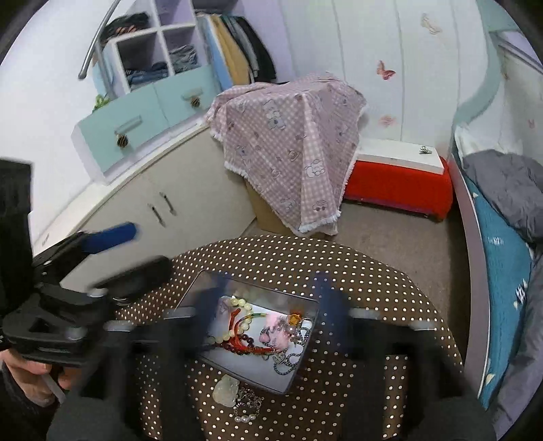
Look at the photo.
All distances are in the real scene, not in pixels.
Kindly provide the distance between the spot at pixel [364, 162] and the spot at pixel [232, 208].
~82.0 cm.
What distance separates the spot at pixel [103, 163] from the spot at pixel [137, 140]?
~17.6 cm.
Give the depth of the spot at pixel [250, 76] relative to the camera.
~100.0 cm.
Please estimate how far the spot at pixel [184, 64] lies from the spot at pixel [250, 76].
~39.2 cm.
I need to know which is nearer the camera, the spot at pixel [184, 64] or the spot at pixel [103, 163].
The spot at pixel [103, 163].
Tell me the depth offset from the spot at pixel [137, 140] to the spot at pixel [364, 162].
~43.2 cm.
